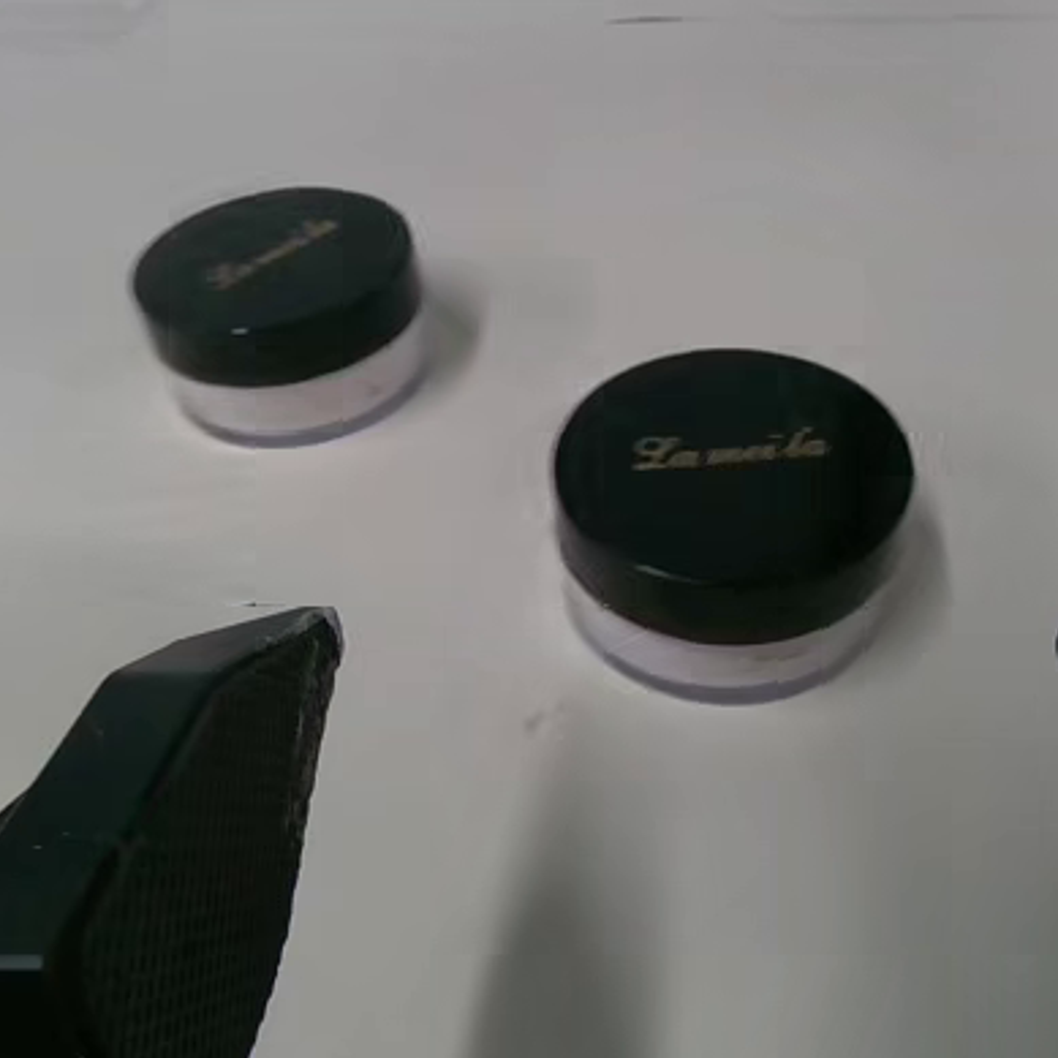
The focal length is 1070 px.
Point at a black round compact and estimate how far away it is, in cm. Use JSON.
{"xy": [732, 482], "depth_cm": 16.2}
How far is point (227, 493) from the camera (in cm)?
21.0
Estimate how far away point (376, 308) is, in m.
0.203
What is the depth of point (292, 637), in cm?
9.1
